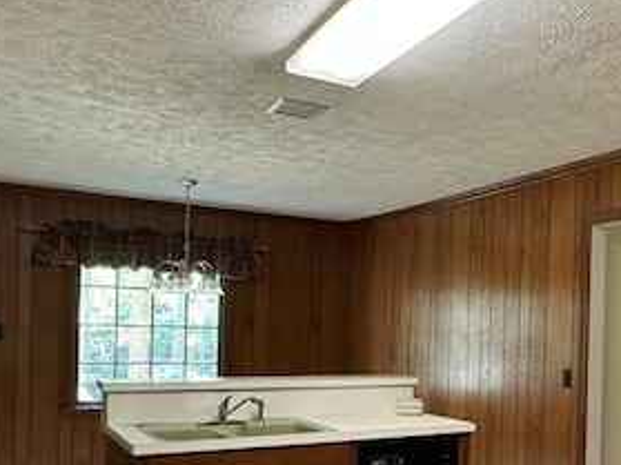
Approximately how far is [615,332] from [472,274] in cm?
125

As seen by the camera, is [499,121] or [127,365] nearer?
[499,121]

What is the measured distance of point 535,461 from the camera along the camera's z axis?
4.24 meters

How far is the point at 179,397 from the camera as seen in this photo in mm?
3579

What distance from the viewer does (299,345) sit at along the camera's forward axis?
678cm

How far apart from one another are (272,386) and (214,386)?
307 mm

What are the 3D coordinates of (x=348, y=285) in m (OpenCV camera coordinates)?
(0.40, 0.56, 7.00)

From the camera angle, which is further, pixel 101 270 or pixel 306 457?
pixel 101 270

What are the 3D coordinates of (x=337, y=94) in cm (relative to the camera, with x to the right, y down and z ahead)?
(14, -61, 330)

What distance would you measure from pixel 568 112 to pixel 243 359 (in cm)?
413

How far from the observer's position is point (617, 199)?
3.91 meters

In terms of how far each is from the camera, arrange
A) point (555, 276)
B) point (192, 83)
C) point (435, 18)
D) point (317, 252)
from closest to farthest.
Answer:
1. point (435, 18)
2. point (192, 83)
3. point (555, 276)
4. point (317, 252)

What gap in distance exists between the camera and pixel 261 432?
352 centimetres

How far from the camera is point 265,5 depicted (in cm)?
246

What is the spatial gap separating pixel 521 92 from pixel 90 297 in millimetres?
4215

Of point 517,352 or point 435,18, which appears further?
point 517,352

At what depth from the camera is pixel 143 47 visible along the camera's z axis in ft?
9.54

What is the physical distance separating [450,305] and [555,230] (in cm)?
124

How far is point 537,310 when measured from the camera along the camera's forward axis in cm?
440

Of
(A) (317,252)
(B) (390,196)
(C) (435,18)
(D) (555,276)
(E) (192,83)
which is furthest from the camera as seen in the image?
(A) (317,252)

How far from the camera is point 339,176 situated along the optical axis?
4982 millimetres

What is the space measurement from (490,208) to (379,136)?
1492 mm

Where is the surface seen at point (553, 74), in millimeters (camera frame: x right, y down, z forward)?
(995, -635, 2837)
